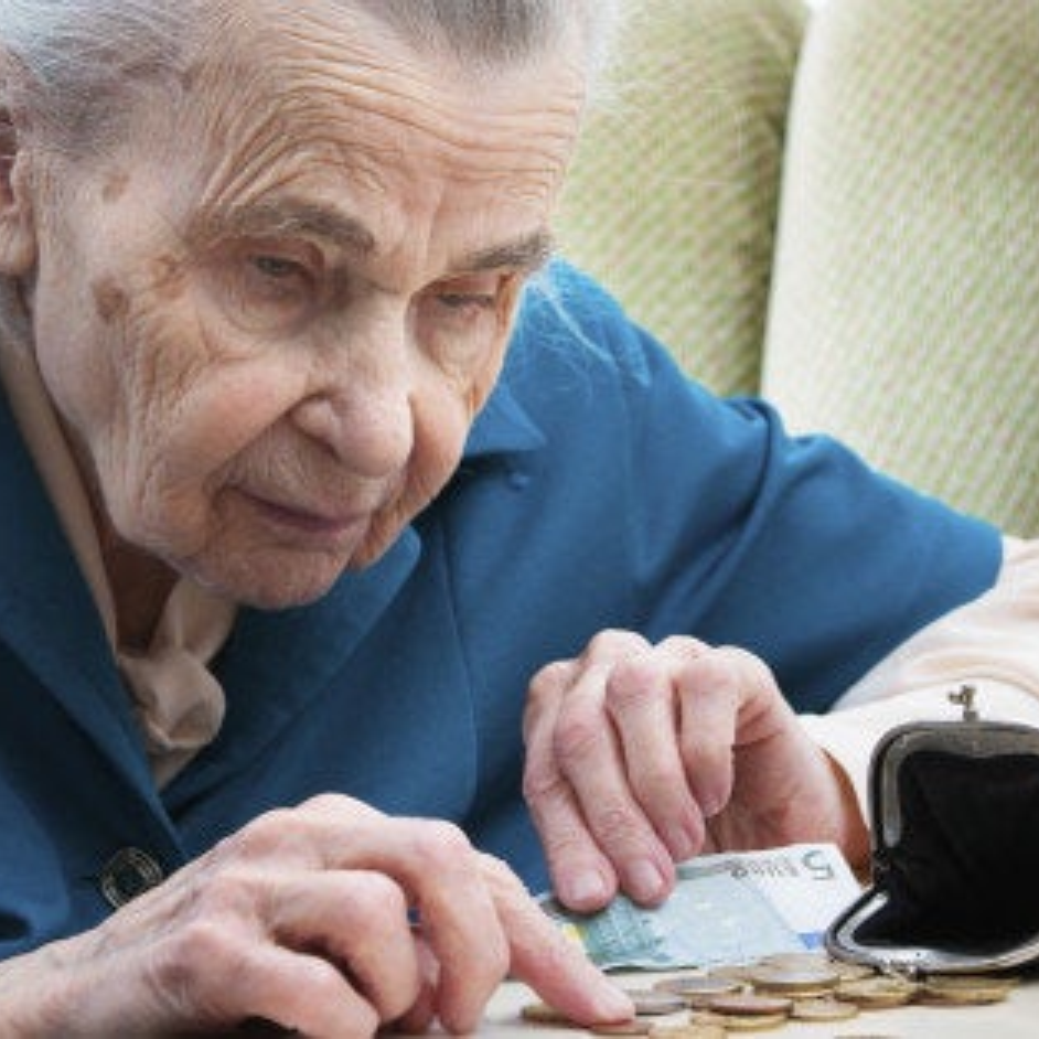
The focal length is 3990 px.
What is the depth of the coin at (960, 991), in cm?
88.1
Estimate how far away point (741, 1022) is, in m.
0.86
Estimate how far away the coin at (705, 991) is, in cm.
89.5
